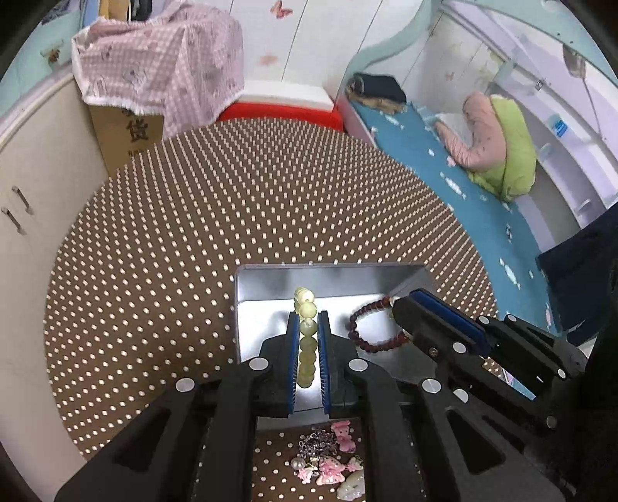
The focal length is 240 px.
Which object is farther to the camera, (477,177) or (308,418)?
(477,177)

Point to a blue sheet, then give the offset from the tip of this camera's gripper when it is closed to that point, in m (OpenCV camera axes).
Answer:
(464, 193), offset (0.766, -0.361, 0.850)

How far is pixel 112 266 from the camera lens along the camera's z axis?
0.173m

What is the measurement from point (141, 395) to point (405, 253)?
30.6cm

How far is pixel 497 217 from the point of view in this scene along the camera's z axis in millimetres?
991

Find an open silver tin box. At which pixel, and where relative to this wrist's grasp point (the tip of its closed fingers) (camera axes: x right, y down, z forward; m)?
(270, 278), offset (-0.026, -0.022, 0.028)

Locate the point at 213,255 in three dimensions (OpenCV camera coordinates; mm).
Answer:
(-89, -3, 208)

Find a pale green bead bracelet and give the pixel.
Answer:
(307, 331)

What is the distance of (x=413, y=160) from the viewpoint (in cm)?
96.8

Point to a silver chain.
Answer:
(317, 443)

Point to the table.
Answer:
[193, 232]

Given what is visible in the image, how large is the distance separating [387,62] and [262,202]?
158.5 centimetres

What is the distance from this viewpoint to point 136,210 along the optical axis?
207 mm

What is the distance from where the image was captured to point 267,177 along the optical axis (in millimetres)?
272

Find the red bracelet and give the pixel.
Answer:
(359, 328)

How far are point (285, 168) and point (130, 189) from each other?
7.81 inches

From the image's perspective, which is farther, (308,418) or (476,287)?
(476,287)

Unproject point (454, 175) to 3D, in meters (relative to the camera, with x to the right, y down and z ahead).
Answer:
(0.759, -0.440, 1.042)

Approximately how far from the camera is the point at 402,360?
0.630ft

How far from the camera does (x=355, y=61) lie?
1.096 metres

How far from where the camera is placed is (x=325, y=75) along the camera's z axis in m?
1.204

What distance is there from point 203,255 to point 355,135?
1220 mm
